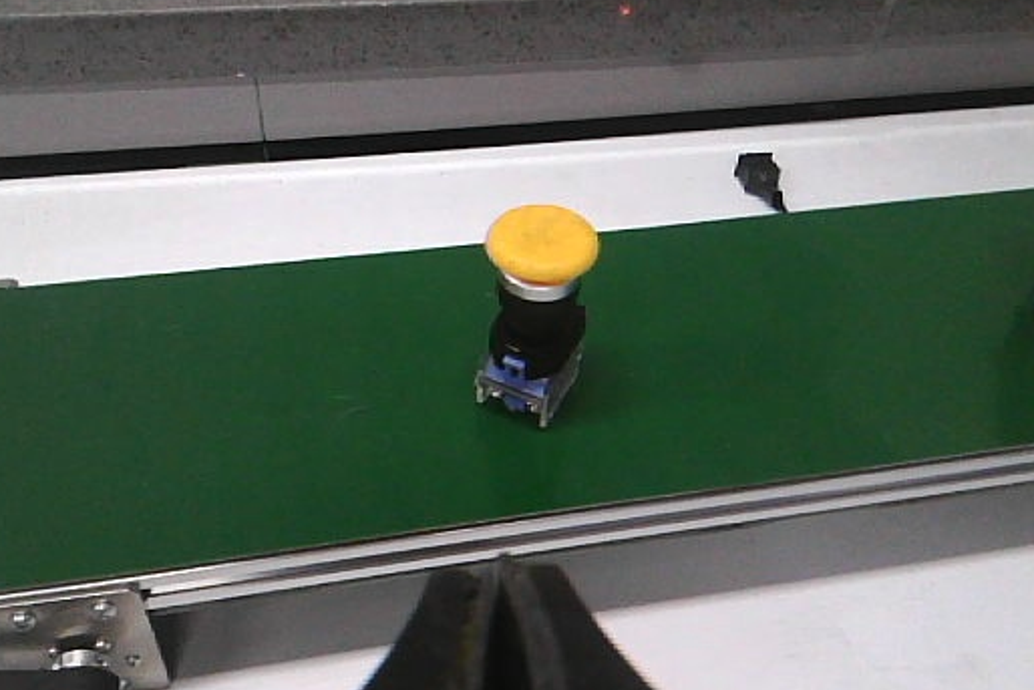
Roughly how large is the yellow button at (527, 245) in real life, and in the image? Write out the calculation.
Physical size ≈ 3.6 cm
Edge pixels: (485, 245), (598, 245)
Size in pixels = 598 - 485 = 113 px
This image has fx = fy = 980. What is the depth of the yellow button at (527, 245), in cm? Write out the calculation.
Distance = focal length × physical size / size in pixels = 980 × 3.6 / 113 = 31.2 cm
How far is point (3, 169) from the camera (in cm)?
57.0
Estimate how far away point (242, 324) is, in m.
0.398
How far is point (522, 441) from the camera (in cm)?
36.2
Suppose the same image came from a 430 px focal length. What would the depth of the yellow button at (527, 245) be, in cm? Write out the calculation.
Distance = focal length × physical size / size in pixels = 430 × 3.6 / 113 = 13.7 cm
